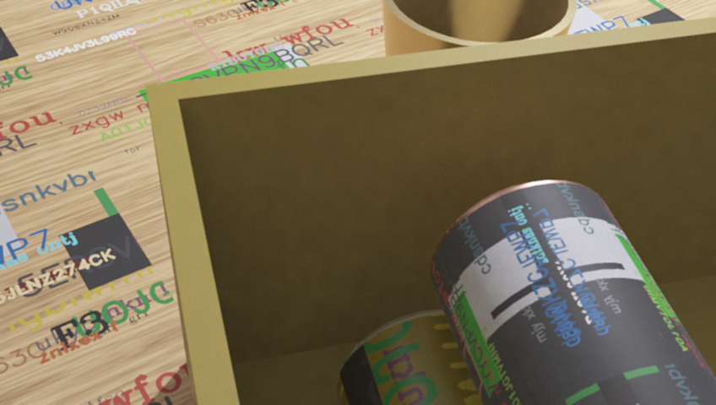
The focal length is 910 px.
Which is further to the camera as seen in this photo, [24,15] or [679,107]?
[24,15]

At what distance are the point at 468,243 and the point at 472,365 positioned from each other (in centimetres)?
3.1

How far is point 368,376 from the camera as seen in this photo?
26.3 centimetres

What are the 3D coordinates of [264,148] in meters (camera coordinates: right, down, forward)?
(-0.026, -0.015, 0.252)

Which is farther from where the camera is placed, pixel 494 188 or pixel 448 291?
pixel 494 188

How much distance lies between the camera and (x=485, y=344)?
223mm

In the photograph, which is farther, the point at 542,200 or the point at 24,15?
the point at 24,15

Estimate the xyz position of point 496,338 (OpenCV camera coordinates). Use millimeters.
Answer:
(33, 33, 220)

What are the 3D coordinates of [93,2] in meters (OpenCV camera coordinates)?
(-0.139, -0.106, 0.481)

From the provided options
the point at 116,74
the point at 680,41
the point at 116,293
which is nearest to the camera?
the point at 680,41

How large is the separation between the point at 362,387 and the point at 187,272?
8.9 cm

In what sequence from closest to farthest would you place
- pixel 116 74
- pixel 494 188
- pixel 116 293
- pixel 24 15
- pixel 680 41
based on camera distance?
1. pixel 680 41
2. pixel 494 188
3. pixel 116 293
4. pixel 116 74
5. pixel 24 15

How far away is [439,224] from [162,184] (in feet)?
0.361

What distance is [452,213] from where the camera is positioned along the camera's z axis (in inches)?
11.46

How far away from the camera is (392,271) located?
304 millimetres

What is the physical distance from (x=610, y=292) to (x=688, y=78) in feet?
0.313

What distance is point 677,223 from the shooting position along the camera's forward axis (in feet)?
1.072

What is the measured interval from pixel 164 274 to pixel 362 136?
0.126 meters

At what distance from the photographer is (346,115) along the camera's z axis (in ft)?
0.825

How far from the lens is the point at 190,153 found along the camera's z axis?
0.246 meters

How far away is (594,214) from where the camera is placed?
235 mm

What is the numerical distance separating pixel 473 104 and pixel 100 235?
17.3 cm

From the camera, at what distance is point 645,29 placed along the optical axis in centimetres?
26.5
